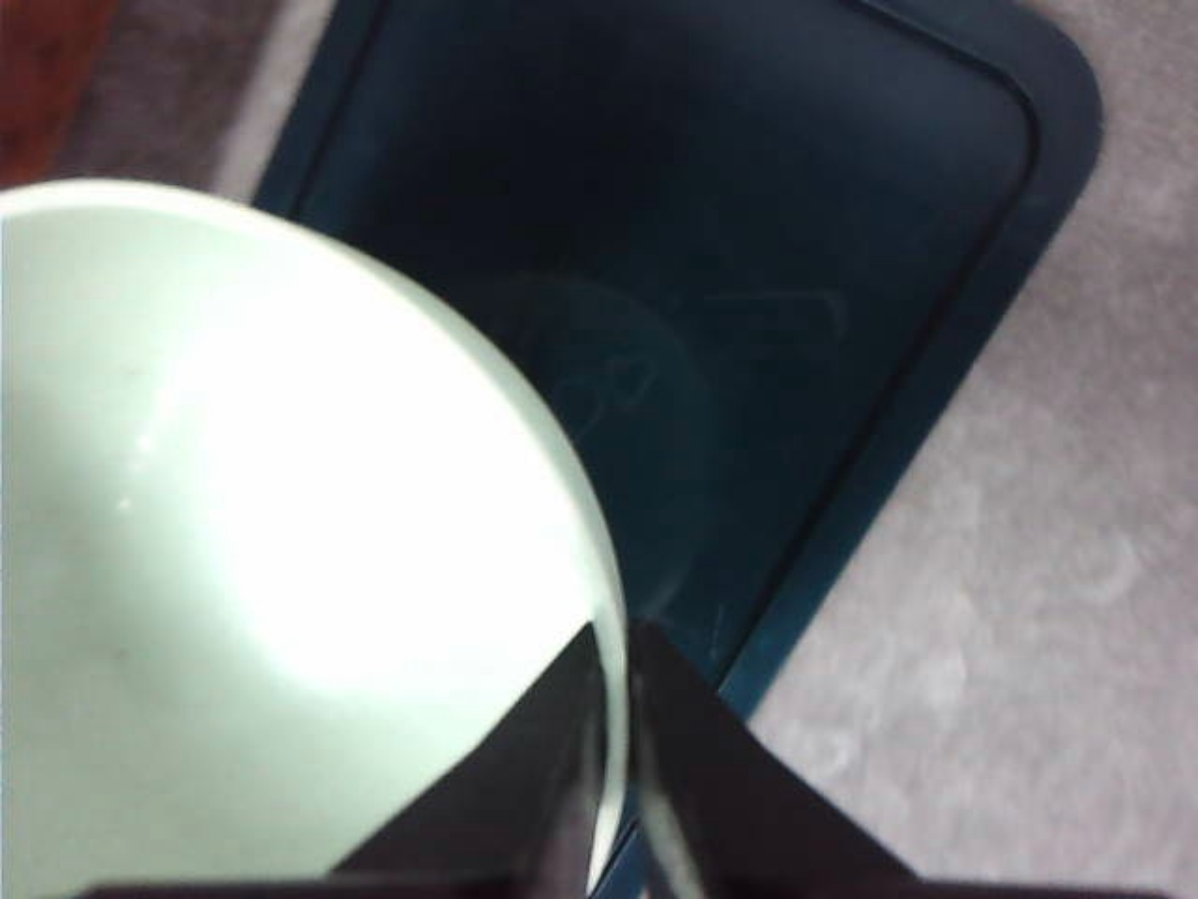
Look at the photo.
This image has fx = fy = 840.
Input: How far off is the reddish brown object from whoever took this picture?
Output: around 19.5 centimeters
